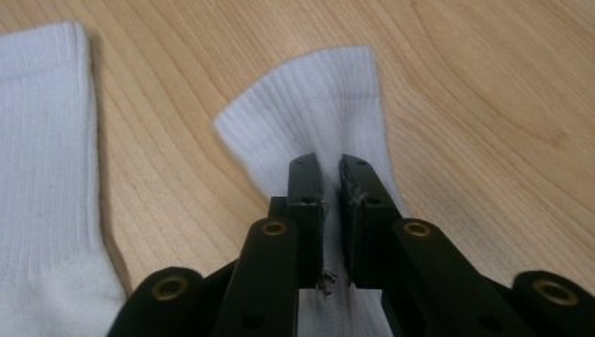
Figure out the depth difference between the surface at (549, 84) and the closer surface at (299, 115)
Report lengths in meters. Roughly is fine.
0.03 meters
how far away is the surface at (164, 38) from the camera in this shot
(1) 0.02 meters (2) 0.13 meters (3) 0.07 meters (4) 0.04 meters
2
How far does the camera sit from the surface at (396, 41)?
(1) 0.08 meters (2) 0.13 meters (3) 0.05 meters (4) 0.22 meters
2
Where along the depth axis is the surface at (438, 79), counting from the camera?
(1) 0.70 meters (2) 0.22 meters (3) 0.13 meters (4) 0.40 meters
3
